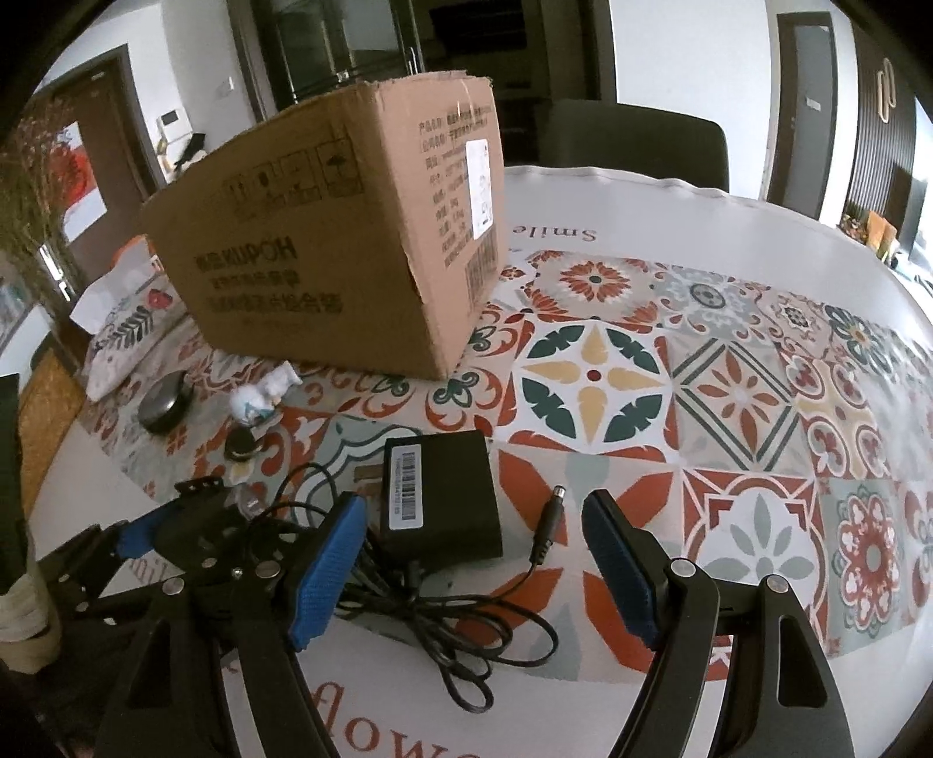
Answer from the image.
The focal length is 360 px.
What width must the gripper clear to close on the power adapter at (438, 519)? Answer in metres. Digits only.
0.040
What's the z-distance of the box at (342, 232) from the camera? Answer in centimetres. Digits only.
13.0
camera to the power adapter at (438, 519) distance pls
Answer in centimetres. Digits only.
11.5
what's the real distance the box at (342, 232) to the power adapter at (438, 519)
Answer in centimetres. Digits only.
11.8
